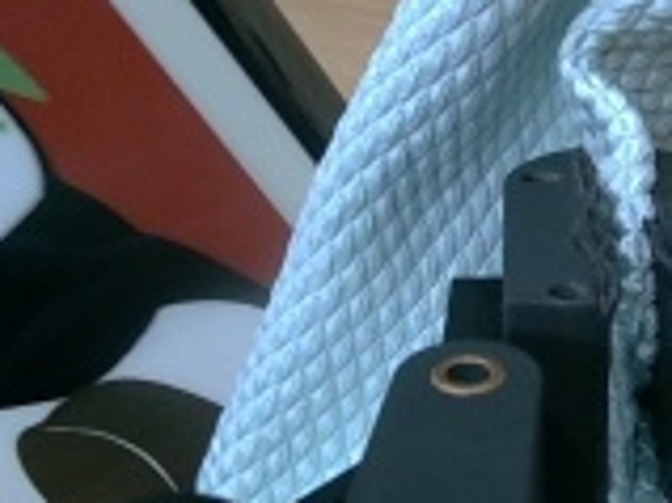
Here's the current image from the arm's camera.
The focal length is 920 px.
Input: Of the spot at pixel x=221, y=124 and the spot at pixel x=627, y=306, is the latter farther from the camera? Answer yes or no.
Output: no
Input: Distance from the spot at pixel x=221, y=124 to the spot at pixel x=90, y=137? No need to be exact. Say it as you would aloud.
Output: nineteen millimetres
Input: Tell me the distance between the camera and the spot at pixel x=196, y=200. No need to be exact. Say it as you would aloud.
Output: one hundred forty-one millimetres
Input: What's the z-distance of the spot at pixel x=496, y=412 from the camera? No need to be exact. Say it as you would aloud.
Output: sixty-eight millimetres
